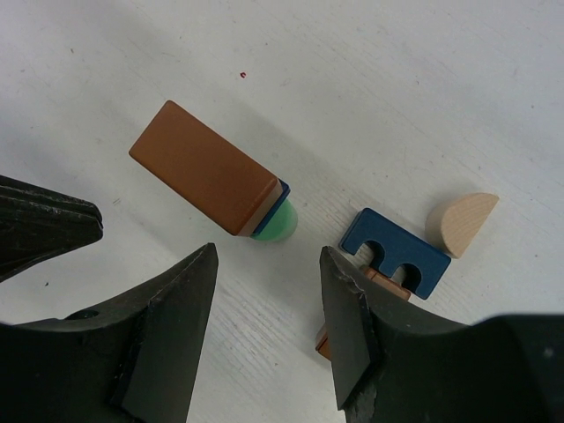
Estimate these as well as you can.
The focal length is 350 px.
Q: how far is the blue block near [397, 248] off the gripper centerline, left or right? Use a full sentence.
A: The lateral move that lines the hand up with the blue block near [397, 248] is 7.4 cm to the right.
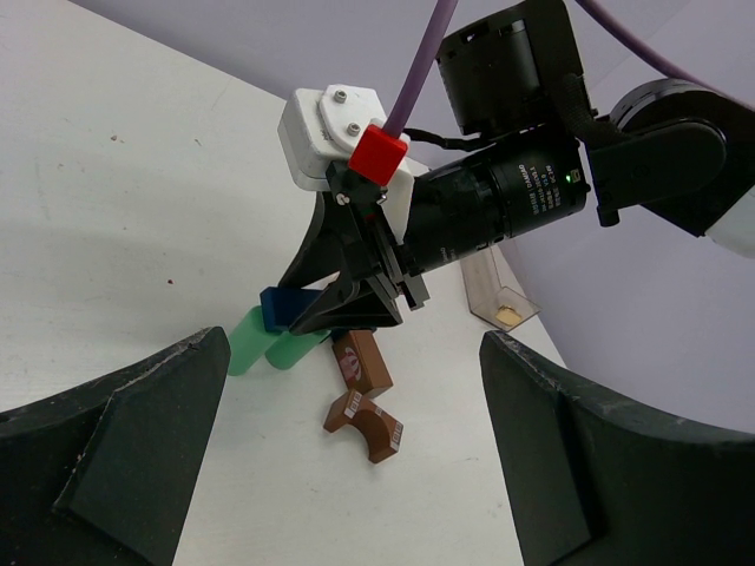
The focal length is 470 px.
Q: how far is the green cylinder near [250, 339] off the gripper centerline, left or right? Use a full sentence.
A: The lateral move that lines the hand up with the green cylinder near [250, 339] is 8.0 cm to the left.
